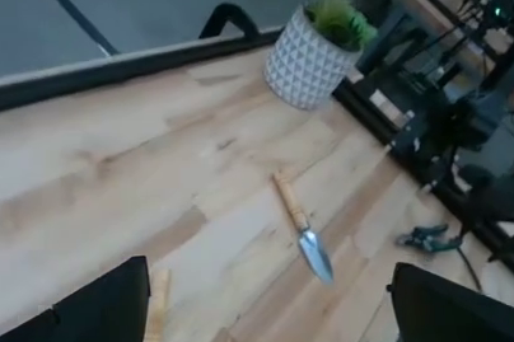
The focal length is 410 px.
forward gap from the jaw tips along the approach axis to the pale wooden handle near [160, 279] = 0.258 meters
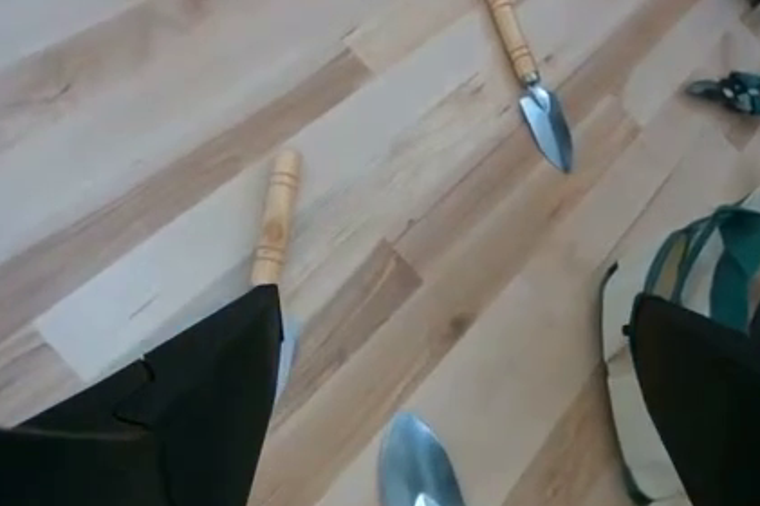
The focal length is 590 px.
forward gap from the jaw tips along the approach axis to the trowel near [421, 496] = 0.170 meters
